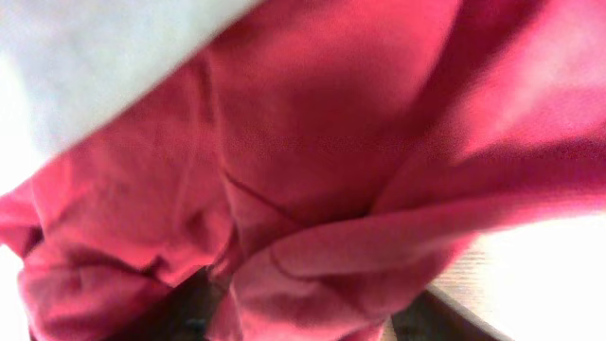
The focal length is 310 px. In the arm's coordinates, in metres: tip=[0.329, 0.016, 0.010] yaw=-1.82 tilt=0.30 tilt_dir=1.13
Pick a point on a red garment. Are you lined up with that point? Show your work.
Red garment: at (373, 129)
Where the gripper would land: (304, 271)
Gap right in the image ≈ 0.016 m
Gap up in the image ≈ 0.045 m
Image right, in the arm's axes = (cos(yaw), sin(yaw)) = (cos(-1.82), sin(-1.82)) = (-0.247, -0.969)
Image up, in the arm's axes = (-sin(yaw), cos(yaw)) = (0.969, -0.247)
Move = gap right · image right + gap up · image up = 0.016 · (-0.247, -0.969) + 0.045 · (0.969, -0.247) = (0.040, -0.027) m
Target = tip + move = (0.329, 0.016) + (0.040, -0.027) = (0.369, -0.011) m
Length of the move = √(0.040² + (-0.027)²) = 0.048 m
Lined up (within 0.02 m)? 0.048 ≥ 0.02, so no
